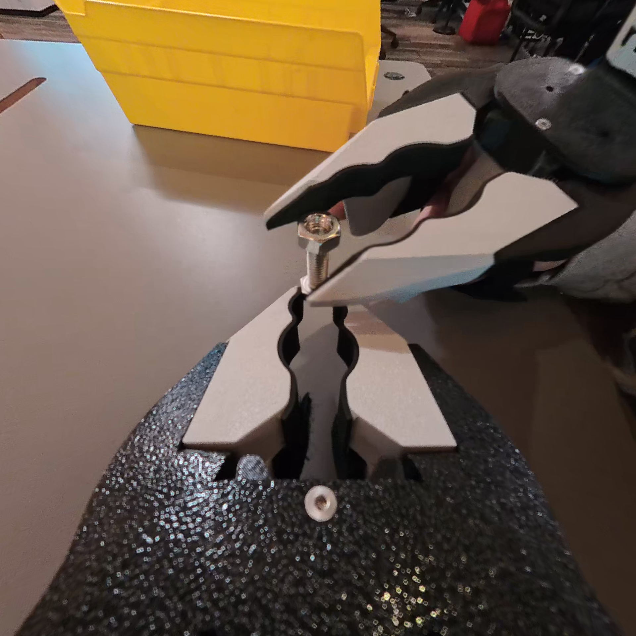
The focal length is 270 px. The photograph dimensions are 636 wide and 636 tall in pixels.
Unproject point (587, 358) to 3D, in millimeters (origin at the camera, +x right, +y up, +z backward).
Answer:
(188, -28, -186)

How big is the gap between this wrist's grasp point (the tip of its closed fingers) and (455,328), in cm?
11.1

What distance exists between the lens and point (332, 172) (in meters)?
0.104

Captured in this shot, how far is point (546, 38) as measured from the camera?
2.069 metres

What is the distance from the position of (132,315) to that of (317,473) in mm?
162

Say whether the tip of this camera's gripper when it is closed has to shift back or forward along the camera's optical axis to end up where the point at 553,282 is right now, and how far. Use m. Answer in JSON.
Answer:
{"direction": "forward", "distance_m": 0.036}

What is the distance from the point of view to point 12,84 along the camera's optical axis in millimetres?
370

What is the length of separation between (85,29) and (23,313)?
27.4 cm

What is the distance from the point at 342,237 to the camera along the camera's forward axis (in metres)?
0.240

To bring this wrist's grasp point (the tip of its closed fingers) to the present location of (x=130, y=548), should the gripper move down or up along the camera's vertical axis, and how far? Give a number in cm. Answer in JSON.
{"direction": "down", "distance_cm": 5.3}

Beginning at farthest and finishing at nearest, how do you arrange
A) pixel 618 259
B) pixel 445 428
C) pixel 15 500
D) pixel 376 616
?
1. pixel 618 259
2. pixel 15 500
3. pixel 445 428
4. pixel 376 616

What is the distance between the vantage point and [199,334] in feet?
0.600

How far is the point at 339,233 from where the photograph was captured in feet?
0.343

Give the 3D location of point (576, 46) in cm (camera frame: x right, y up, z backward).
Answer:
(168.8, 177.7, -174.4)

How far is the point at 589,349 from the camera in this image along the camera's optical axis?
189 millimetres

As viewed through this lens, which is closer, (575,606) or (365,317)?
(575,606)

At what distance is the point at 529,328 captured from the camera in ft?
0.647

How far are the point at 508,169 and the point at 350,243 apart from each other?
12.8cm

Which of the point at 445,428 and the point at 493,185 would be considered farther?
the point at 493,185

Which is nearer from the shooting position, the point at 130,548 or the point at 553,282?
the point at 130,548

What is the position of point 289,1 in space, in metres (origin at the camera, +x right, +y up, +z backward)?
(-0.037, 0.409, -0.345)

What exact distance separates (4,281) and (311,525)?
0.930ft

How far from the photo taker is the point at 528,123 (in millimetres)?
108

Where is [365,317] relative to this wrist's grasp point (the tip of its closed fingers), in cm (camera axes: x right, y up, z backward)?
(1.9, -1.5, 4.3)

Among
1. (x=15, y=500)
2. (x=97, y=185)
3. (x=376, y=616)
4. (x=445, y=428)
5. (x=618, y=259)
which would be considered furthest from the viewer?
(x=97, y=185)

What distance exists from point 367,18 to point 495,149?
38.7 cm

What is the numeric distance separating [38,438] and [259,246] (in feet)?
0.601
